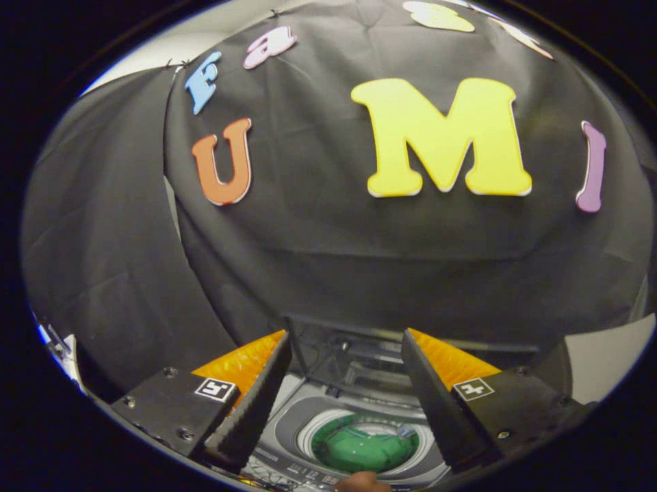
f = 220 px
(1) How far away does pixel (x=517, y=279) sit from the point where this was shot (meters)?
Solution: 0.393 m
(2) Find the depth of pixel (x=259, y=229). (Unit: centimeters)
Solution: 67.4 cm
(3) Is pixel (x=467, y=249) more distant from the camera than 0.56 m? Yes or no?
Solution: no
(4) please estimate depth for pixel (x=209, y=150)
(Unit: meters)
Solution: 0.637 m
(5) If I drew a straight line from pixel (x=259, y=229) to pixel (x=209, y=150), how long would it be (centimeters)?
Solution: 40.0 cm
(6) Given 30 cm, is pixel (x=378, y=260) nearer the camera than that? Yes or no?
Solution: no
